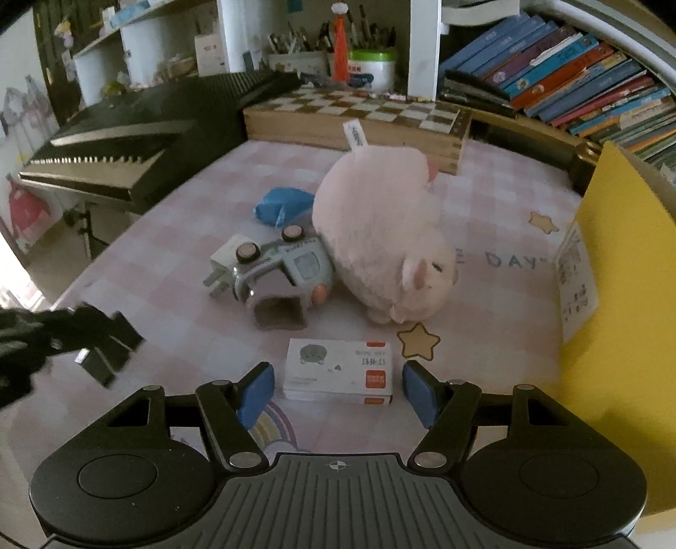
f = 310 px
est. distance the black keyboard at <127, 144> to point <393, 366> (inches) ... 22.2
